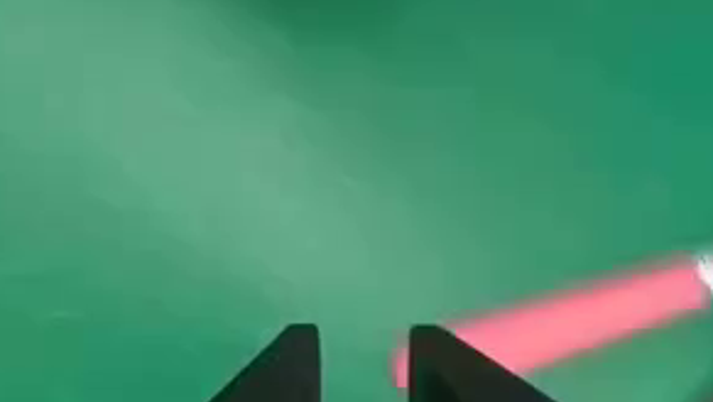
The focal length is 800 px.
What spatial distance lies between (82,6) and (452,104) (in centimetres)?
12.1

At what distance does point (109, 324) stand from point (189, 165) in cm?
5.4

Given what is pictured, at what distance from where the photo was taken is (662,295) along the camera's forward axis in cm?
25.0

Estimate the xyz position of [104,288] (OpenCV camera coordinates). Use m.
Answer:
(-0.076, 0.026, 0.235)

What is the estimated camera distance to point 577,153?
10.22 inches

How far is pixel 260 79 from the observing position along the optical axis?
25.1 cm

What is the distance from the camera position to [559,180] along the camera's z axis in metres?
0.257

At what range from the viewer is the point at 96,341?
23.2 centimetres

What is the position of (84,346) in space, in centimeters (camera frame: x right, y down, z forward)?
(-8.2, 4.4, 23.1)

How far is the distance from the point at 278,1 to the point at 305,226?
7.3 cm

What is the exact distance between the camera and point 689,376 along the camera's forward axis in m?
0.252

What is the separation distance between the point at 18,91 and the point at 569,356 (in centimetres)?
18.9

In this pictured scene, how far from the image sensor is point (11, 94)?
24.0cm

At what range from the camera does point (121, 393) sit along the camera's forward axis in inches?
9.07

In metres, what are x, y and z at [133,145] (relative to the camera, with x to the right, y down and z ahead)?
(-0.069, -0.017, 0.243)

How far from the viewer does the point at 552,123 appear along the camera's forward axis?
260 mm

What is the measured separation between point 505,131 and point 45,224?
0.146 m

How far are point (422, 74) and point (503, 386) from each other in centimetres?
18.2
